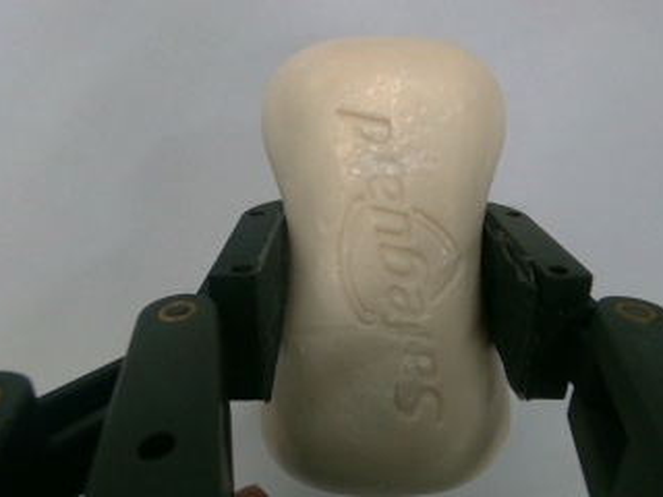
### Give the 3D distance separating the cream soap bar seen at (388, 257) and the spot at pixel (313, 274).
0.6 inches.

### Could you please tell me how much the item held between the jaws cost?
I'm sorry, but I can't tell its price from the photo.

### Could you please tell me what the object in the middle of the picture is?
A cream bar of soap.

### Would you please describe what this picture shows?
A cream-coloured bar of soap with raised lettering is held between the two black jaws of a gripper, against a plain pale grey background.

